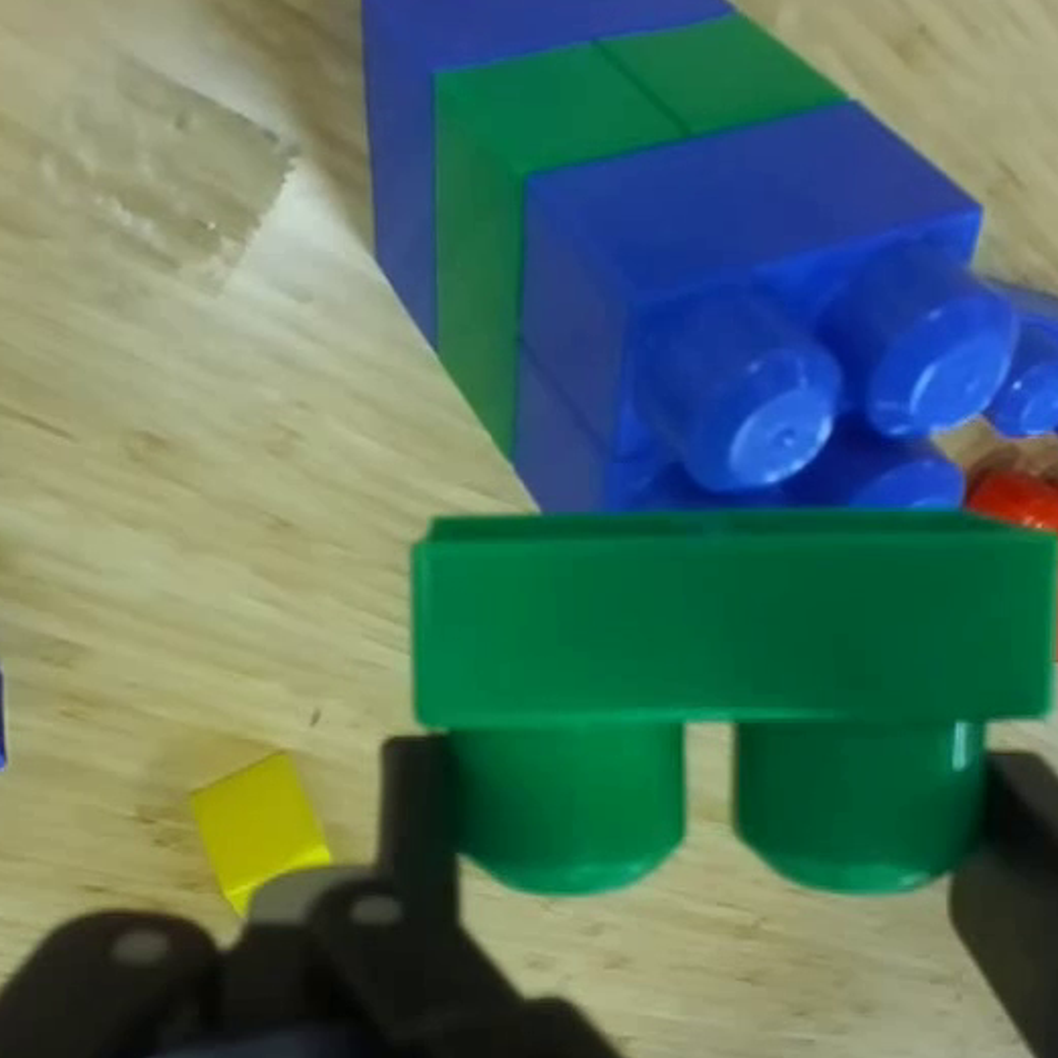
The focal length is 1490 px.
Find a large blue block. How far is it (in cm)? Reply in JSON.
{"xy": [760, 309], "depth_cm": 21.9}
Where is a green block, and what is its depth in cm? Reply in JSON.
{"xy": [715, 70], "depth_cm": 26.1}
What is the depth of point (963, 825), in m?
0.155
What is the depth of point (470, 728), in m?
0.151
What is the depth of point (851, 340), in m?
0.225
